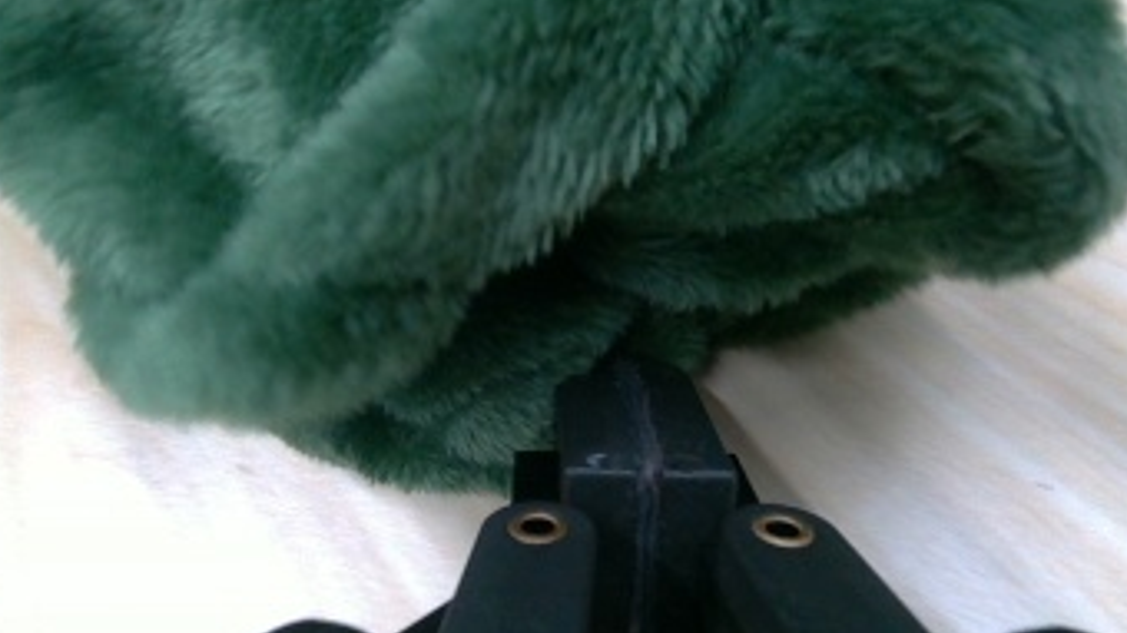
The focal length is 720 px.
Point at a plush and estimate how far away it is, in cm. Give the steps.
Position in the image: (399, 183)
Opposite edges: (38, 225), (1105, 225)
Span in the image = 1105 − 38 = 1067 px
Real span ≈ 10.1 cm
Depth = focal length × real span ÷ span in the image = 720 × 10.1 ÷ 1067 = 6.8 cm
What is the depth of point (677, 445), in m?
0.075
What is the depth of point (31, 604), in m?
0.118
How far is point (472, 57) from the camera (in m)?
0.066
